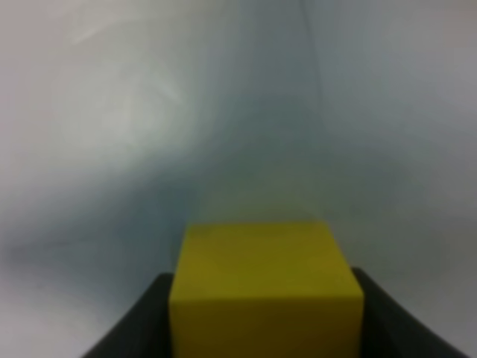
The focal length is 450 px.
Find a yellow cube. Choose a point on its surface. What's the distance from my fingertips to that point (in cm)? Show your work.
Where the fingertips would meet: at (249, 292), depth ≈ 12.0 cm
Yellow cube: at (262, 290), depth ≈ 9.4 cm
Forward = object depth - fingertip depth = 9.4 - 12.0 = -2.6 cm
Right of the fingertips ≈ 0.2 cm
Down from the fingertips ≈ -0.7 cm
Straight-line distance = √(forward² + right² + down²) = √((-2.6)² + 0.2² + (-0.7)²) = 2.7 cm
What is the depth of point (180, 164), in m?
0.123
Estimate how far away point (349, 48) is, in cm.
11.7
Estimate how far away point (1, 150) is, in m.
0.120
